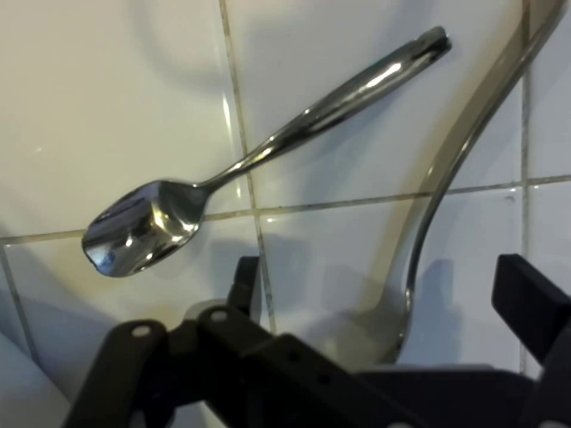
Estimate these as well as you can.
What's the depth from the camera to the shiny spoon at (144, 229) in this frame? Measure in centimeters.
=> 17.4 cm
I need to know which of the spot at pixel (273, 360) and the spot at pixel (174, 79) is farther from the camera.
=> the spot at pixel (174, 79)
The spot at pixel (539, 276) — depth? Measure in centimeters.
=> 13.5 cm
